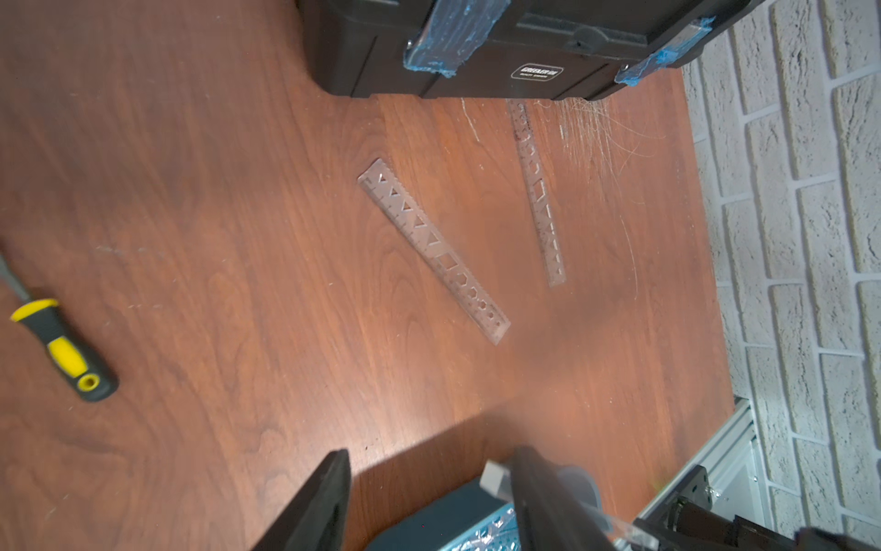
Would you say the end effector should go up or down, in its camera view, to point directly at the black plastic toolbox at pixel 585,39?
Answer:
up
hmm, the yellow-and-black screwdriver at pixel 87,373... left of my hand or right?
Answer:
left
How far must the arm move sideways so the gripper is aligned with the wavy-edged stencil ruler at pixel 377,180, in cm? No need to be exact.
Answer:
left by 5
Side of the black plastic toolbox at pixel 585,39 with respect to the end effector: left or right?
Answer:
right
How far in the gripper's pointing direction does the yellow-and-black screwdriver at pixel 87,373 lie beyond the fingertips, in cm? No need to be exact. Number only.
Answer:
7
